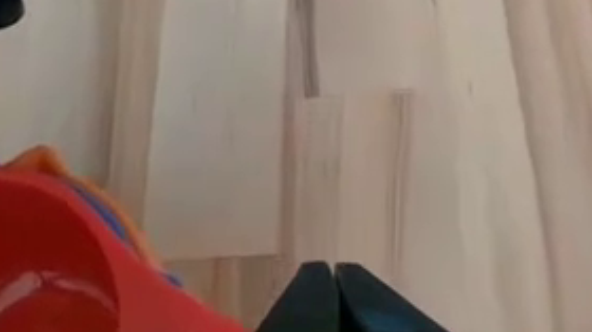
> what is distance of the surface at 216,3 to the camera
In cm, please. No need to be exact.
24 cm
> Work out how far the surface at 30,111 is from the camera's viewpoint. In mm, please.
233 mm
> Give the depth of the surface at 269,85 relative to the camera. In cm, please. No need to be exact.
22 cm
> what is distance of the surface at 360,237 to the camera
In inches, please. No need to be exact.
8 in
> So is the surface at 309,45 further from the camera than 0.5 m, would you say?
no
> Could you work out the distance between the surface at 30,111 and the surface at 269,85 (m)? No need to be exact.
0.08 m
